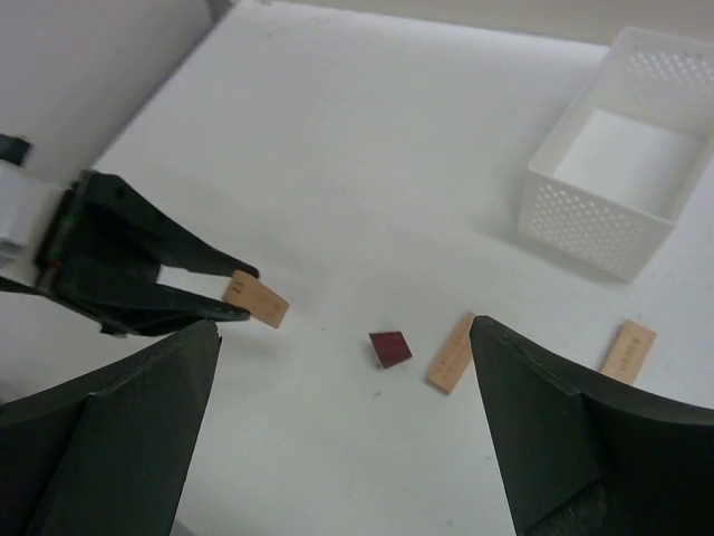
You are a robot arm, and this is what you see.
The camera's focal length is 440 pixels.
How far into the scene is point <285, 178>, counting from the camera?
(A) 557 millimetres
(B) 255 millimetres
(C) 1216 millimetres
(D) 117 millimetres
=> A
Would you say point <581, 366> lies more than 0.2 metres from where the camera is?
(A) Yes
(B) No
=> B
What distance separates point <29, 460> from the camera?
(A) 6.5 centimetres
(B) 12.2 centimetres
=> A
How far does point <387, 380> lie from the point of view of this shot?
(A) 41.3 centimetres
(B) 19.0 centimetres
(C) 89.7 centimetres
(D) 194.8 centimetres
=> A
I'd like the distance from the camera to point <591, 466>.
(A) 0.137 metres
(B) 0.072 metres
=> B
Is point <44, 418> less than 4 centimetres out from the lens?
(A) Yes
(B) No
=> B
